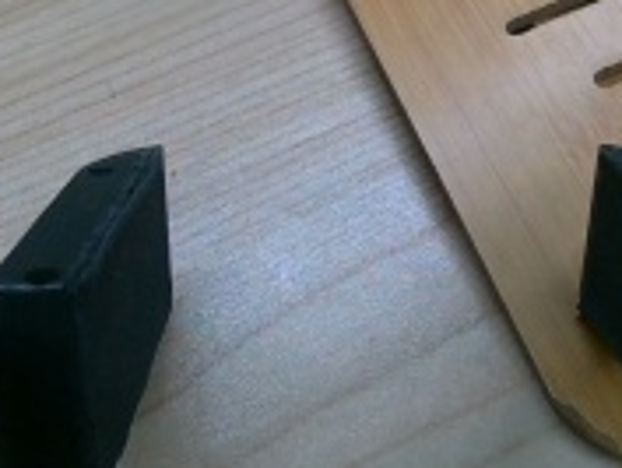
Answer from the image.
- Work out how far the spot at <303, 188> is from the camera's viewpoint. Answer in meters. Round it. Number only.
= 0.12
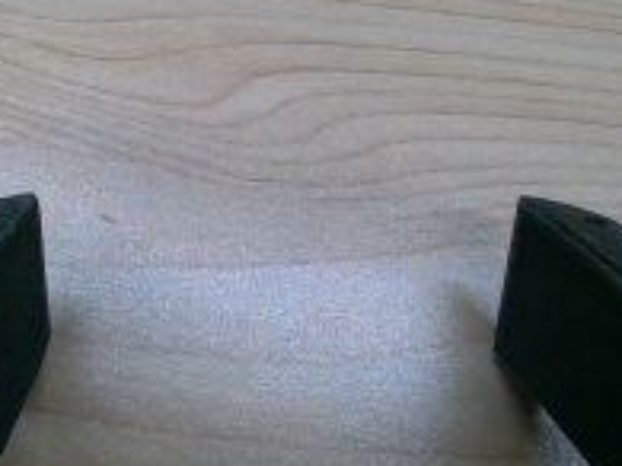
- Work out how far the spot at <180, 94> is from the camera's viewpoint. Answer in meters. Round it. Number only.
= 0.12
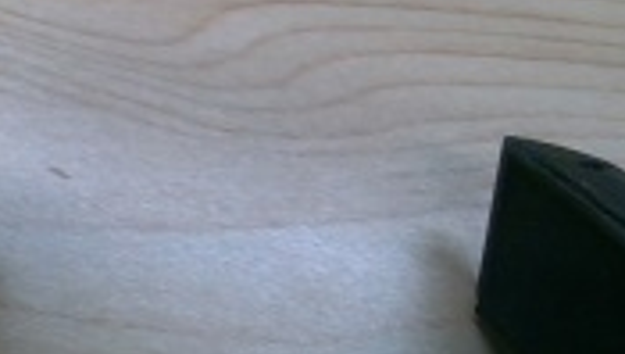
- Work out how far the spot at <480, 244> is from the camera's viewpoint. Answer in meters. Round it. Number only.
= 0.12
